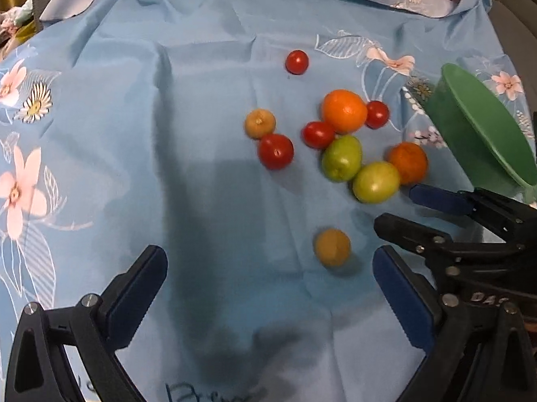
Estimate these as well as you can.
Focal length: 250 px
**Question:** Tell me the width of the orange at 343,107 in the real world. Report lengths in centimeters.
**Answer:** 4.5 cm.

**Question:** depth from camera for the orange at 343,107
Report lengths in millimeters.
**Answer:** 219 mm.

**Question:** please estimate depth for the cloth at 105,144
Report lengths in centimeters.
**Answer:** 18.0 cm.

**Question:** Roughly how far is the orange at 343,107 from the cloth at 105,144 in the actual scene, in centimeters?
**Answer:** 21.9 cm.

